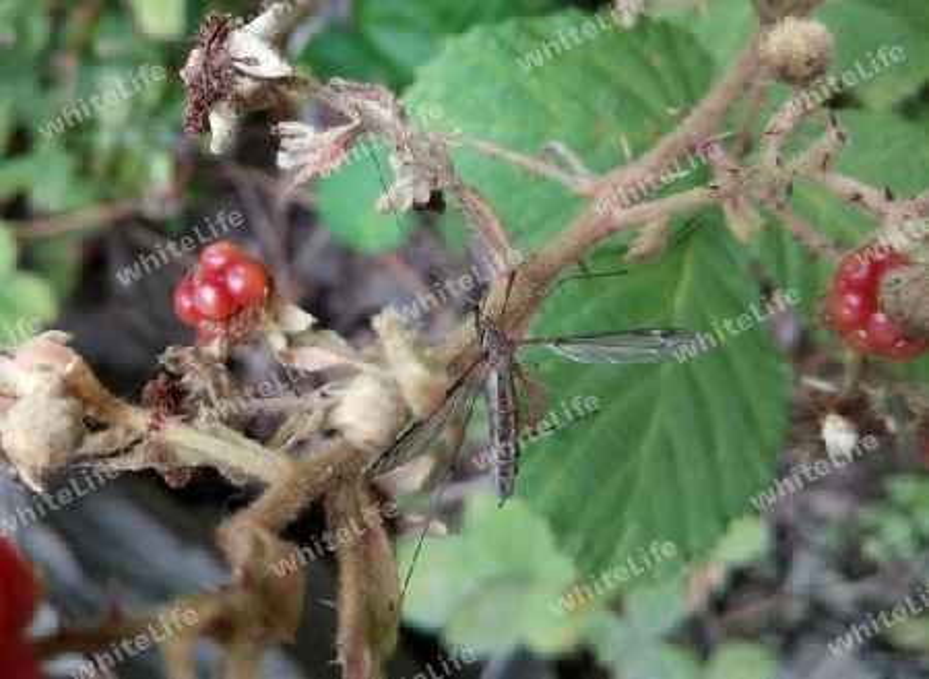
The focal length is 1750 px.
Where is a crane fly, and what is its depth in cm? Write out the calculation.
Pixel: (504, 389)
Edges: (368, 471), (690, 331)
Apparent size = sqrt((690 - 368)^2 + (471 - 331)^2) = 351 px
Actual size ≈ 3.9 cm
Depth = focal length * actual size / apparent size = 1750 * 3.9 / 351 = 19.4 cm
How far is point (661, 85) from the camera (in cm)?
24.2
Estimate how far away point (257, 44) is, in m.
0.18
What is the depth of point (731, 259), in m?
0.24
